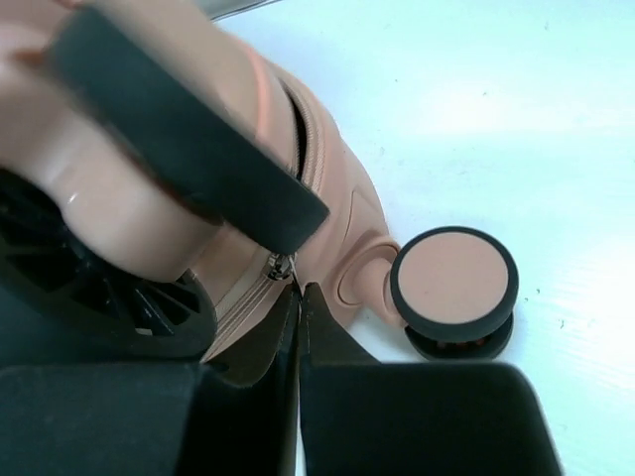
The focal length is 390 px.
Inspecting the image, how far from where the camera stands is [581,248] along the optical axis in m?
0.190

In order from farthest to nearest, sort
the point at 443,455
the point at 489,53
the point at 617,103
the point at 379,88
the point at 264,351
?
1. the point at 379,88
2. the point at 489,53
3. the point at 617,103
4. the point at 264,351
5. the point at 443,455

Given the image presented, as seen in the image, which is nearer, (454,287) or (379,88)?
(454,287)

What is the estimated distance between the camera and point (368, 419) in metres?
0.031

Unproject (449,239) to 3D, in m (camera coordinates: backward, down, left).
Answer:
(-0.179, -0.001, -0.060)

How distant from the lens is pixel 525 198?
0.215 meters

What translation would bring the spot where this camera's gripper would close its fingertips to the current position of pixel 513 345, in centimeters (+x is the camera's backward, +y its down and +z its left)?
(-4.0, 3.2, -10.0)

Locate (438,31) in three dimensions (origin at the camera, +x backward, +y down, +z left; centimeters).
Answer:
(-30.2, -16.3, -9.2)

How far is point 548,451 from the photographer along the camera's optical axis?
0.030 meters

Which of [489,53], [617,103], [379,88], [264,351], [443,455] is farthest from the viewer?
[379,88]

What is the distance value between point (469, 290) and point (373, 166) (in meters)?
0.142

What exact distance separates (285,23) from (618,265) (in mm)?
403

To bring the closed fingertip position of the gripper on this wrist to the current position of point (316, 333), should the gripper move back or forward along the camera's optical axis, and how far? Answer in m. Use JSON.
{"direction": "back", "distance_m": 0.055}

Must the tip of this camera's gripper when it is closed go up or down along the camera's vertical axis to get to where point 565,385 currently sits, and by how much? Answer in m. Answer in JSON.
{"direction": "down", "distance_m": 0.045}

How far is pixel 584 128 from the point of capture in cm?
21.2

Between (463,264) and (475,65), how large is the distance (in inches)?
6.71

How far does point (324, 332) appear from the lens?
0.095m

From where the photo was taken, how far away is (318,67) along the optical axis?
36.7 centimetres

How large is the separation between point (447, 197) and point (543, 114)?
0.072 m

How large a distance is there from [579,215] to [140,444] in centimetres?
22.3

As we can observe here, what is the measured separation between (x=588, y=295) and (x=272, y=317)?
0.157 meters

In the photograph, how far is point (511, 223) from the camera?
213 mm

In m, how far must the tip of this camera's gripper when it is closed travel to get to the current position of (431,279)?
0.059

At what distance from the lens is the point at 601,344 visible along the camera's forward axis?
171 mm

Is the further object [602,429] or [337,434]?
[602,429]

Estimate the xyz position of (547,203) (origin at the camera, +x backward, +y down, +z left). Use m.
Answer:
(-0.207, -0.020, -0.121)
